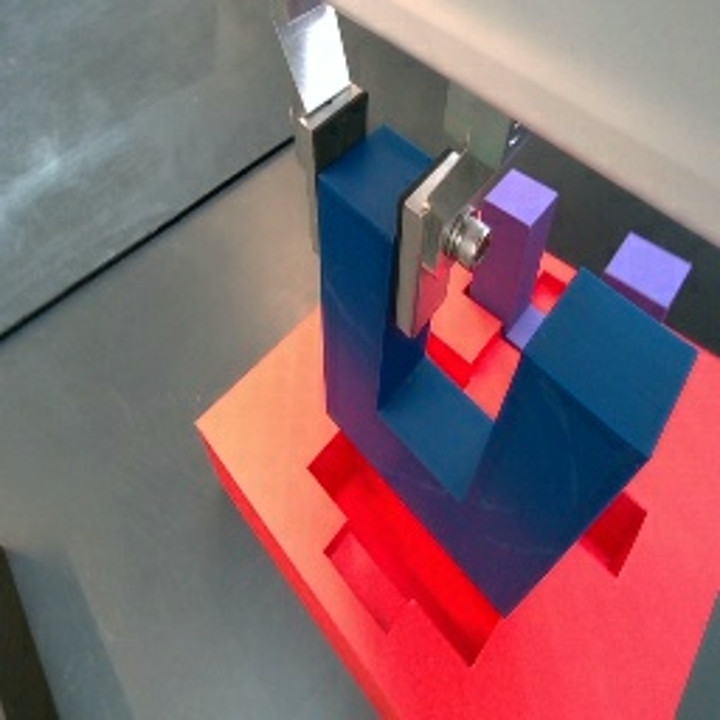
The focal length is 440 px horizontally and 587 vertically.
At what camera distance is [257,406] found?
9.92 inches

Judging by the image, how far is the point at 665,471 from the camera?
0.219 meters

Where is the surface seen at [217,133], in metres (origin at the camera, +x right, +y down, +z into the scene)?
(-0.139, -0.176, 0.453)

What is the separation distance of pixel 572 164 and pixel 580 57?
0.330m

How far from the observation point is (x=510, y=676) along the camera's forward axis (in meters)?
0.178

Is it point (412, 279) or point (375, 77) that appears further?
point (375, 77)

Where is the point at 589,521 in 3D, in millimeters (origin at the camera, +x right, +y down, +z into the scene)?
(61, 32, 113)

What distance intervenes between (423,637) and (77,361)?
31.1 cm

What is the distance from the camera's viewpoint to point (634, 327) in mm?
108

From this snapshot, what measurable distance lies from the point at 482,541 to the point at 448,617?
9.3 cm

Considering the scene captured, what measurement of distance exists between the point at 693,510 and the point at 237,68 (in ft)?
1.586

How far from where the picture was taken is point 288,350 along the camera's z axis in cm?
27.2

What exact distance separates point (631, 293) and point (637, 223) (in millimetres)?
153

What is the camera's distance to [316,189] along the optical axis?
0.459 feet

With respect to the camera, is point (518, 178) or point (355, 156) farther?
point (518, 178)

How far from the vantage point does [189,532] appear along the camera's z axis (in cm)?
27.3

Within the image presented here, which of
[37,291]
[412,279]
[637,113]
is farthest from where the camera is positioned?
[37,291]

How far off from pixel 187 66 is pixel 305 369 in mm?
325

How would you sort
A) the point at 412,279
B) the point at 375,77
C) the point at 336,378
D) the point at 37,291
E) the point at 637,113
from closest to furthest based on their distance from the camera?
1. the point at 637,113
2. the point at 412,279
3. the point at 336,378
4. the point at 37,291
5. the point at 375,77

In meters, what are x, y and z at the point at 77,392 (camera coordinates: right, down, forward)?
(-0.211, 0.019, 0.334)

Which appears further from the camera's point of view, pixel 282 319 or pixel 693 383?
pixel 282 319

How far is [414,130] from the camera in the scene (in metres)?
0.437

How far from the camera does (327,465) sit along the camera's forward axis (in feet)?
0.811
